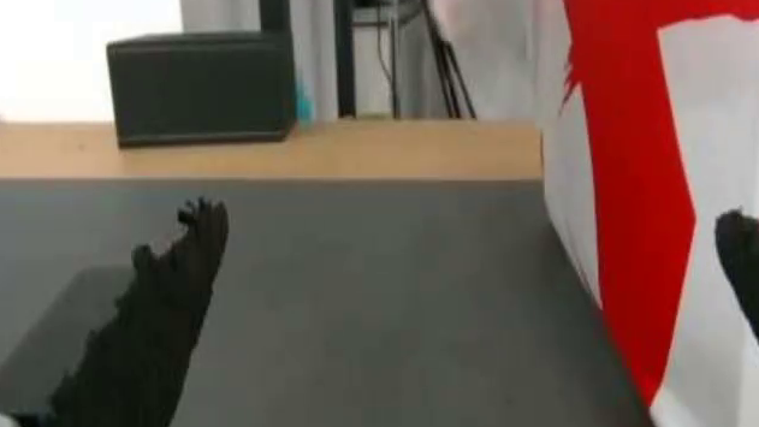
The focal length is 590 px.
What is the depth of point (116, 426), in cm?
8.8
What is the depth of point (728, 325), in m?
0.199
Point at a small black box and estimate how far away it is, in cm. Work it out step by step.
Position in the image: (221, 87)
Edge pixels: (112, 92), (295, 84)
Size in the image = sqrt((295 - 112)^2 + (92 - 84)^2) = 183 px
Physical size ≈ 21.6 cm
Distance = focal length * physical size / size in the image = 590 * 21.6 / 183 = 69.6 cm
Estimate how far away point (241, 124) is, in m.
0.724
